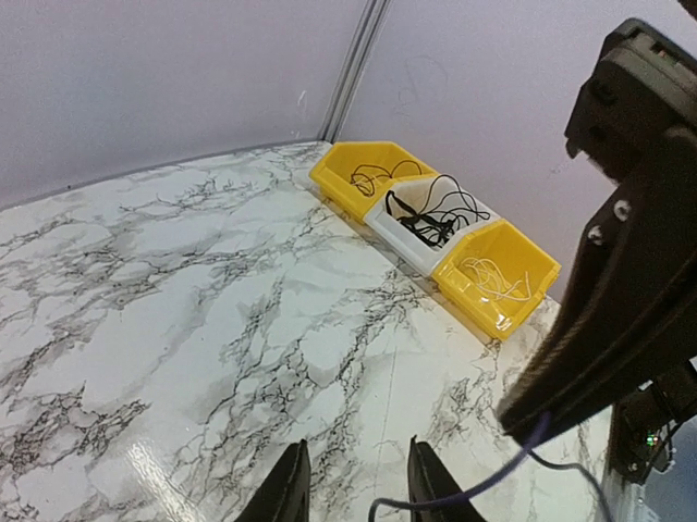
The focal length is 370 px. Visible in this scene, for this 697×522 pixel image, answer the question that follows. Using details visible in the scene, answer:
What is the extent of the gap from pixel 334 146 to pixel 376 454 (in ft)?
1.409

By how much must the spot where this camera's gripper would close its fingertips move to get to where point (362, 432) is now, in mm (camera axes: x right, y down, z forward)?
(5, 83, 191)

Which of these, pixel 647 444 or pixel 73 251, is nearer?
pixel 73 251

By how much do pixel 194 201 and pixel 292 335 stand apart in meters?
0.232

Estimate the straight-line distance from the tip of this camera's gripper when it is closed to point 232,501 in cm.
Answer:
17.7

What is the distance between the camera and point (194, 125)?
0.508 meters

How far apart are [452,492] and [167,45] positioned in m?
0.539

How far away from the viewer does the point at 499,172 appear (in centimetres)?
61.1

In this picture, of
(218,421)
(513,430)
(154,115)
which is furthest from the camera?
(154,115)

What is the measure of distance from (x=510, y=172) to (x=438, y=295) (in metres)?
0.299

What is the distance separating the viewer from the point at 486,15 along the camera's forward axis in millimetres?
514

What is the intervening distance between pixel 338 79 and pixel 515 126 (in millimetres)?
371

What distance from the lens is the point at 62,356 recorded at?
22.9cm

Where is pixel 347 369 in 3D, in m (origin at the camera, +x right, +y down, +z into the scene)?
(-0.007, 0.093, 0.329)

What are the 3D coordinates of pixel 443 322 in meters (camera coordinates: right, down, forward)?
(0.105, 0.064, 0.425)

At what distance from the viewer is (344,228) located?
1.662 ft

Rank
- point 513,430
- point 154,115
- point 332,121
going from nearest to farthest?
point 513,430 → point 154,115 → point 332,121

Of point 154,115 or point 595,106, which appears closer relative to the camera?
point 595,106

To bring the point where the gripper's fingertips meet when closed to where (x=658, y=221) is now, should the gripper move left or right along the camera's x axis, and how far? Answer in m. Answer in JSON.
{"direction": "right", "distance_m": 0.060}

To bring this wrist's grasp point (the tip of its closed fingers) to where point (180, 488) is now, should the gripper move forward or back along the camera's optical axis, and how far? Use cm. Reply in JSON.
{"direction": "forward", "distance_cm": 10.6}

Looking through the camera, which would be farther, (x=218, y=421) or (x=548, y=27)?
(x=548, y=27)

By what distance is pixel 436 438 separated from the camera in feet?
0.983

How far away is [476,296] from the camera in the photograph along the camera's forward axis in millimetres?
418

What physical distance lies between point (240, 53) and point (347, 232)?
32.9cm

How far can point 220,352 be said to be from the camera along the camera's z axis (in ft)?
0.969

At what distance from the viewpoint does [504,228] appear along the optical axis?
52.7 centimetres

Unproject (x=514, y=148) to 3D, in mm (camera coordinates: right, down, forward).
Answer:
(279, -210, 580)
